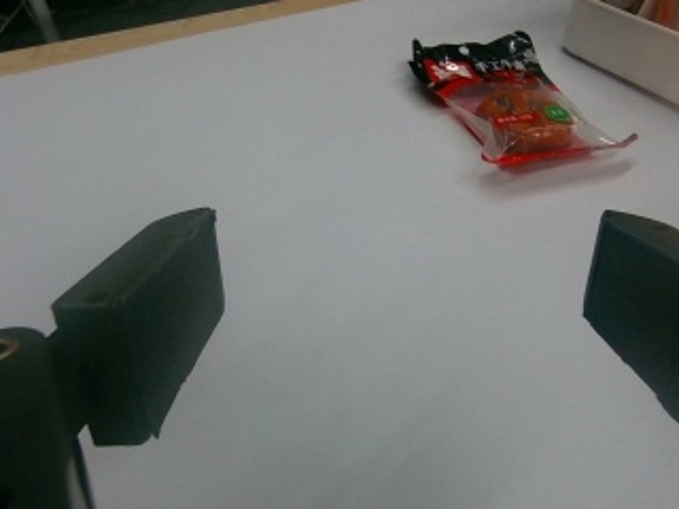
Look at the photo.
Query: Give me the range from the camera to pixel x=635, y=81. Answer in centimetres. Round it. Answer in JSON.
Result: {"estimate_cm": 36}
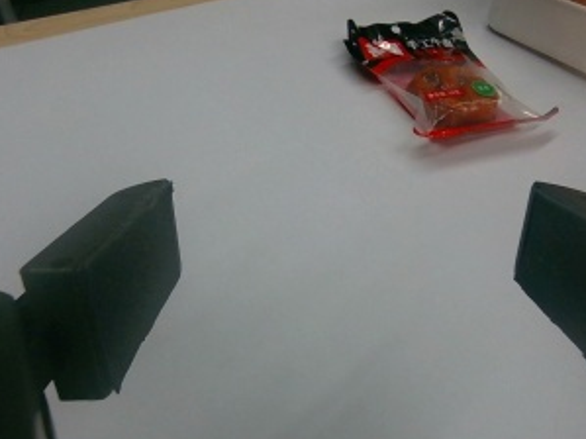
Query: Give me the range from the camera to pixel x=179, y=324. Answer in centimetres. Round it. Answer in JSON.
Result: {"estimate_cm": 18}
